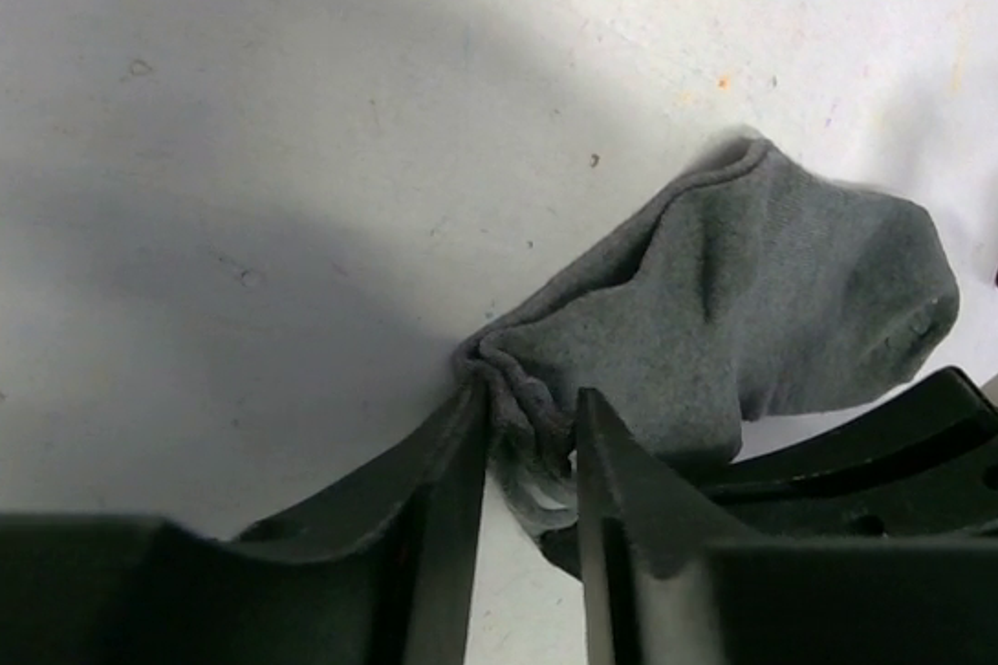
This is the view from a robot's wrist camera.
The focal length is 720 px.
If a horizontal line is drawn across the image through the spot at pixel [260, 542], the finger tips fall above it.
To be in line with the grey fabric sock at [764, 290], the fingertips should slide 6.5 cm right.
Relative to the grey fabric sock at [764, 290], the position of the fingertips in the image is lower.
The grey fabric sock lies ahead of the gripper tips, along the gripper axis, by 5.9 cm.
